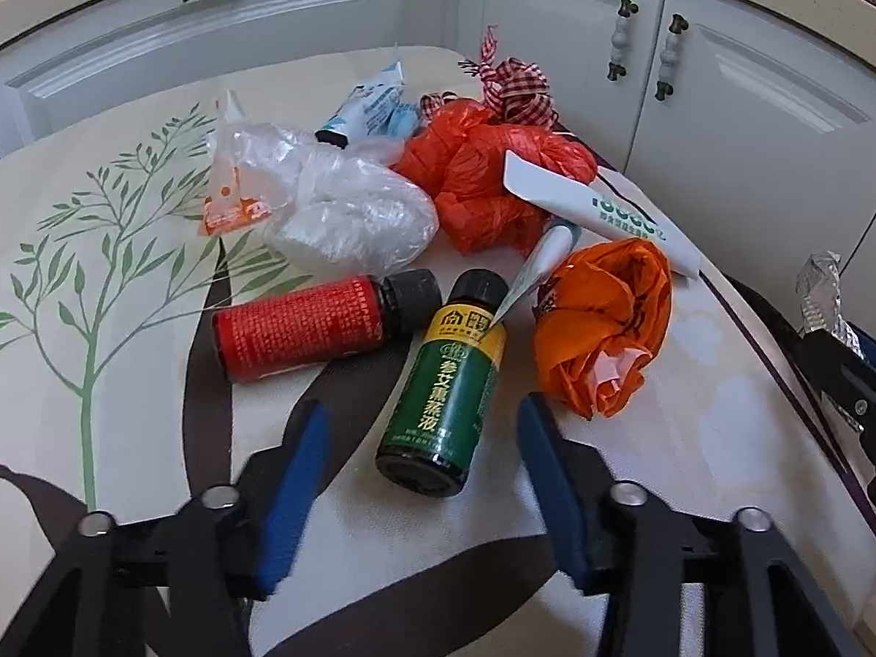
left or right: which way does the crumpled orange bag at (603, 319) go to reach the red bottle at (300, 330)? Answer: Left
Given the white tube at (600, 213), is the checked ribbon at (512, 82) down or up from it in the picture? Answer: Up
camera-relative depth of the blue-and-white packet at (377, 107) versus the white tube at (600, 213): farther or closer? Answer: Farther
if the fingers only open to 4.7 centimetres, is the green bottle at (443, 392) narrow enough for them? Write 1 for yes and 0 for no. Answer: 1
